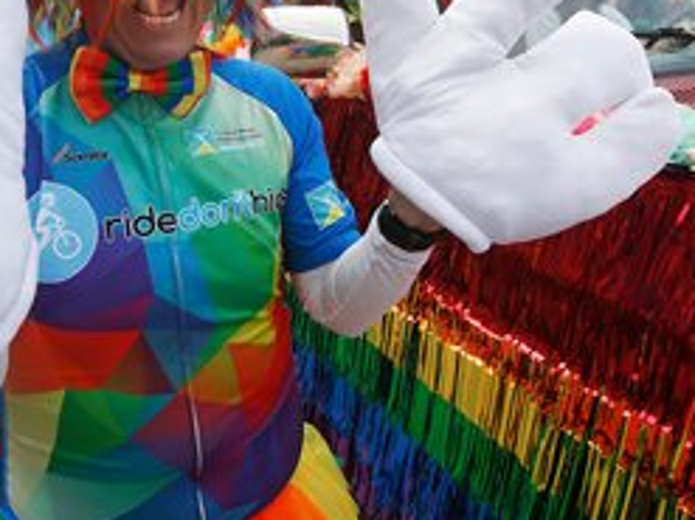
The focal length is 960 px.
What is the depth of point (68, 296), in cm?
86.9
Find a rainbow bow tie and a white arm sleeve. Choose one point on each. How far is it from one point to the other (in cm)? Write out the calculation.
Rainbow bow tie: pixel (122, 82), depth ≈ 91.2 cm
White arm sleeve: pixel (358, 282), depth ≈ 93.1 cm
Gap in the image plane ≈ 29.7 cm
Depth gap = 93.1 - 91.2 = 1.9 cm
Distance = √(gap in the image plane² + depth gap²) = √(29.7² + 1.9²) = 29.8 cm
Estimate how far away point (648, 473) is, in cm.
110.6
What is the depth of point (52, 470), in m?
0.92
